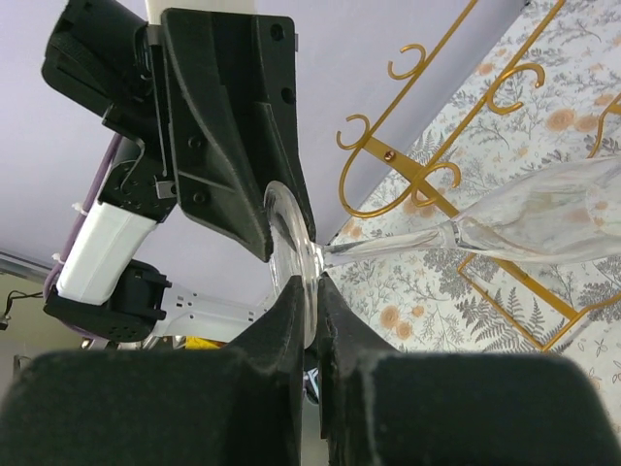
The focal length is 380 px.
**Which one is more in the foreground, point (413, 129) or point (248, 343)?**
Point (248, 343).

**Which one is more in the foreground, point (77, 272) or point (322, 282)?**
Point (322, 282).

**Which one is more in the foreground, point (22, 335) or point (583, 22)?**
Point (583, 22).

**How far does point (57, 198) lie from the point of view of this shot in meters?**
0.687 m.

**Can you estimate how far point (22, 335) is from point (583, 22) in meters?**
1.193 m.

